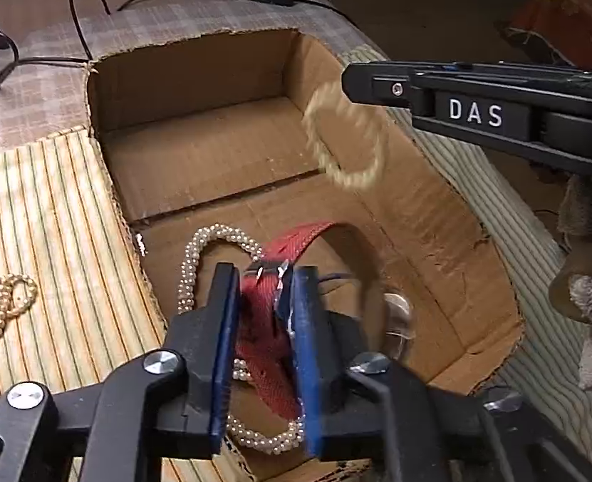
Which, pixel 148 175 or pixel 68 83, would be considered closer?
pixel 148 175

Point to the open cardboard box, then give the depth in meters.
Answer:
(189,88), 0.285 meters

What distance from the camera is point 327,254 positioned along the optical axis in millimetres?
271

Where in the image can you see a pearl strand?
[192,249]

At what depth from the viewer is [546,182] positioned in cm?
94.1

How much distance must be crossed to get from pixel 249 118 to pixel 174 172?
0.076m

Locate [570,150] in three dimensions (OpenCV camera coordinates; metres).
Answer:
(0.066, -0.018, 0.088)

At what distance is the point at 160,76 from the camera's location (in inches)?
10.41

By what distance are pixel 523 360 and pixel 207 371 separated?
0.274 metres

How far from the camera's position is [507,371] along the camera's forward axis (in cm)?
26.7

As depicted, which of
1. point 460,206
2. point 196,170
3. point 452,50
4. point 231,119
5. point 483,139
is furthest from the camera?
point 452,50

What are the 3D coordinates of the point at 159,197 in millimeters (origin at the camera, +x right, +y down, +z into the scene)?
(-84, -26, 259)

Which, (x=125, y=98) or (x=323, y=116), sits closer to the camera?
(x=125, y=98)

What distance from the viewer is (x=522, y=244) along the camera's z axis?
330 mm

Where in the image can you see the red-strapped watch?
(261, 337)

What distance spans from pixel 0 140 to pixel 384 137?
0.874 feet

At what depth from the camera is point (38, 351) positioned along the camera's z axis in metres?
0.195

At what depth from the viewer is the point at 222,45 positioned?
0.274 metres

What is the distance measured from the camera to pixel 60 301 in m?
0.214

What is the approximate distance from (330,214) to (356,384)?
8.48 inches
